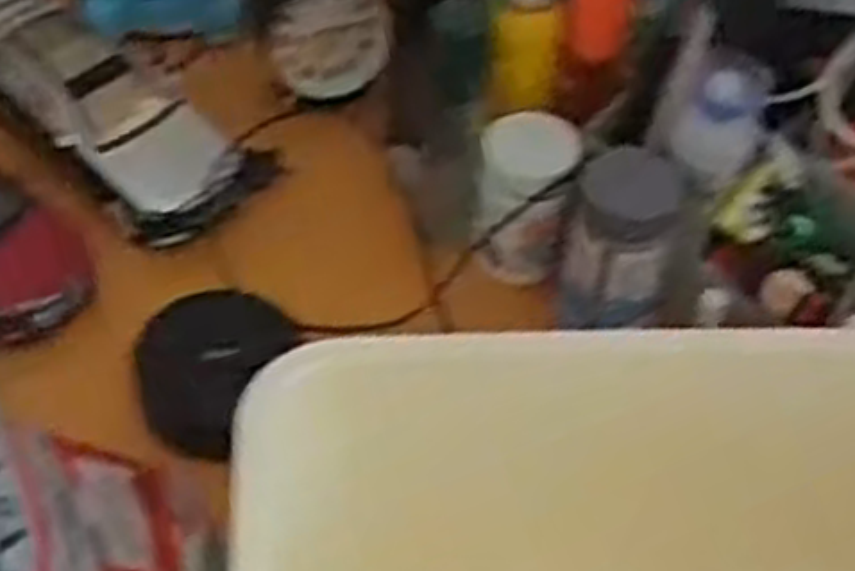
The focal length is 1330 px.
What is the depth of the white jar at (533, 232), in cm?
71.9
